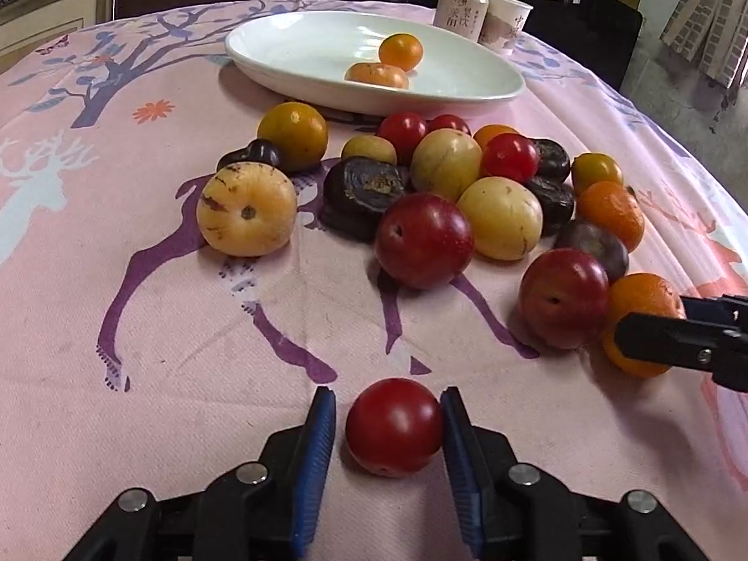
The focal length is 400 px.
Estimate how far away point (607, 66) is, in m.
1.191
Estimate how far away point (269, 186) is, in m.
0.145
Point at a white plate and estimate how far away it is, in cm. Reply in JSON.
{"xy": [302, 53], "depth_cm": 31.4}
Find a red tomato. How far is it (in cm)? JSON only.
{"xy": [395, 426], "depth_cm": 10.5}
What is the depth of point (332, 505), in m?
0.109
